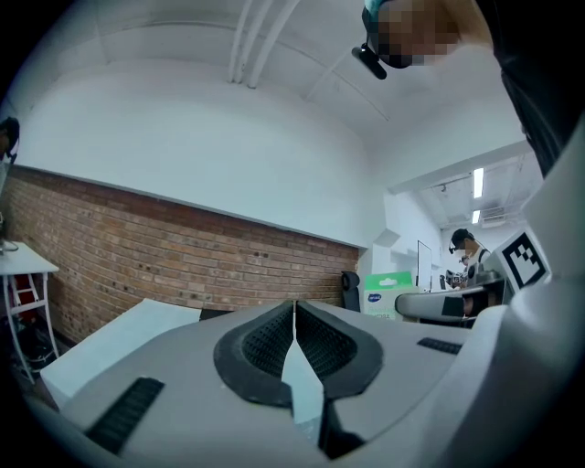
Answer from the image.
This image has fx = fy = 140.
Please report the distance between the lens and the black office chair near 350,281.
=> around 106.1 centimeters
